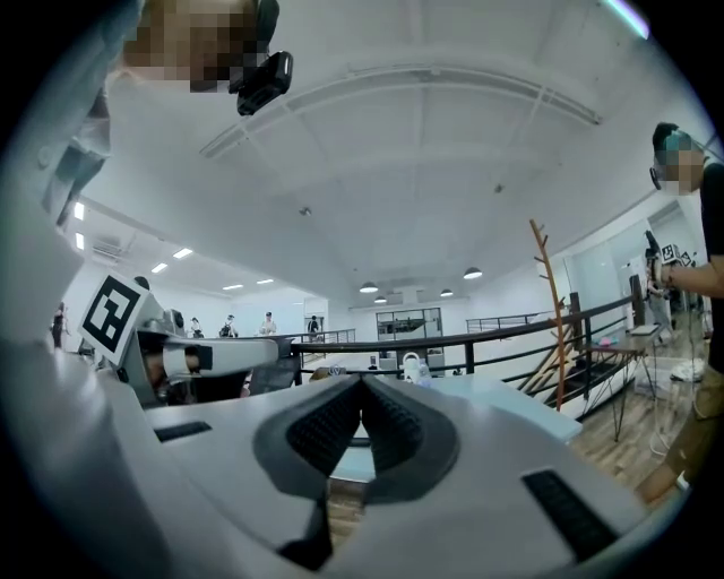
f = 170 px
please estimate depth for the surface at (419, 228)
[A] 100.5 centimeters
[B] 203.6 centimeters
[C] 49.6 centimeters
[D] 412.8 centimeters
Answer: D
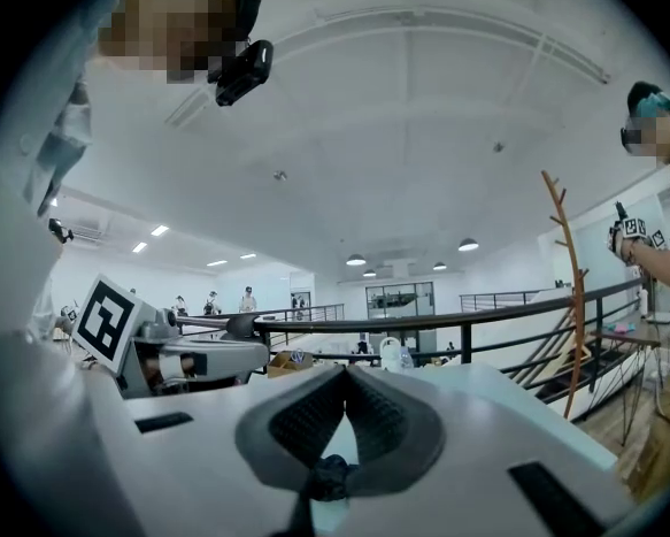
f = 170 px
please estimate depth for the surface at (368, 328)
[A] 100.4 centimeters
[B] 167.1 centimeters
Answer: A
